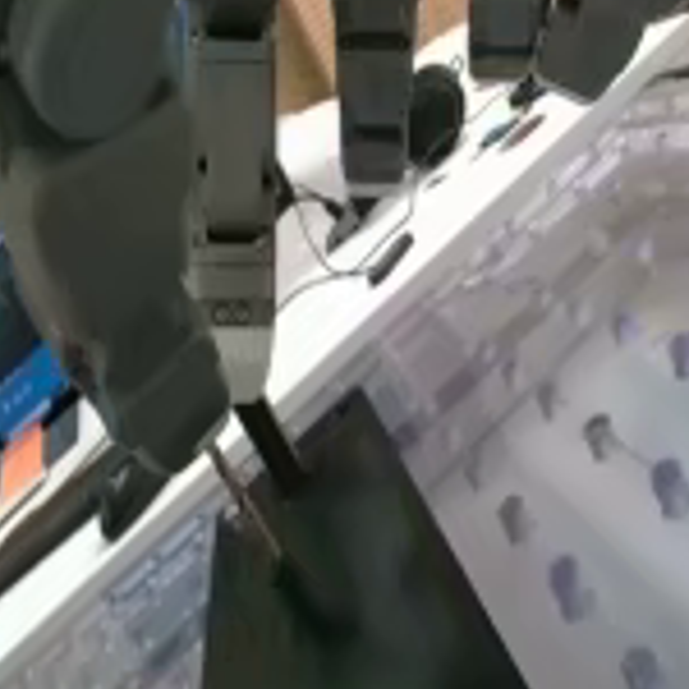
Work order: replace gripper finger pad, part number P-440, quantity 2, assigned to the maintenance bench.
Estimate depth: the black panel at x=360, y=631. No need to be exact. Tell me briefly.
In camera coordinates, the black panel at x=360, y=631 has a depth of 139 mm.

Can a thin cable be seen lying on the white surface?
Yes, it can.

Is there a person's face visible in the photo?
No, there isn't.

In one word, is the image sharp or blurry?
Blurry

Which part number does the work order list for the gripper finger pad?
The work order lists part number P-440.

